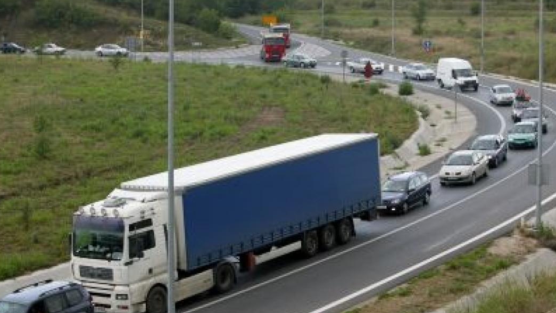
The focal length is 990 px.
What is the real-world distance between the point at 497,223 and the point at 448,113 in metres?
30.1

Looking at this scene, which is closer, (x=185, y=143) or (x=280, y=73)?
(x=185, y=143)

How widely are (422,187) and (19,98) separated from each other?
2874cm

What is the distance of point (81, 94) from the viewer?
60.0 m

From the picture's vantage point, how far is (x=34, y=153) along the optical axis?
1722 inches

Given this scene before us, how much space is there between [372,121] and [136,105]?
45.4ft

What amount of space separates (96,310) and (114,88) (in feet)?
130

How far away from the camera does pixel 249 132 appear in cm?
5244

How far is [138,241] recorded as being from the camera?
24981mm

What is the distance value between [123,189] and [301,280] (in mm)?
5950

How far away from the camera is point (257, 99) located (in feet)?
210

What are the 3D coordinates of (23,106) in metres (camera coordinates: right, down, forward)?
(-14.20, -2.77, 55.26)

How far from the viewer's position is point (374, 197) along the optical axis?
34.0 metres

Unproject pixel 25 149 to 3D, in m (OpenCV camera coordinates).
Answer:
(-11.37, -0.30, 44.68)

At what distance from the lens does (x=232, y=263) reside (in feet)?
92.0

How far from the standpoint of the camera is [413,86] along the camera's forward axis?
7892 cm

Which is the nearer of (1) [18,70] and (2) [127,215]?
(2) [127,215]

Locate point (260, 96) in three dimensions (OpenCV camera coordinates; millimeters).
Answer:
(-1157, -3980, 65179)

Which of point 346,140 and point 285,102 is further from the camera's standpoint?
point 285,102

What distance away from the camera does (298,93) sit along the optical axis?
66901mm

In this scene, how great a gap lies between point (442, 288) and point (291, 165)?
614 cm

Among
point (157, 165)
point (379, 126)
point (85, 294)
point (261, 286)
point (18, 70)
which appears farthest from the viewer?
point (18, 70)

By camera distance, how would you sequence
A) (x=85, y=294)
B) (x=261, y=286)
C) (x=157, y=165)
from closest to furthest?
1. (x=85, y=294)
2. (x=261, y=286)
3. (x=157, y=165)
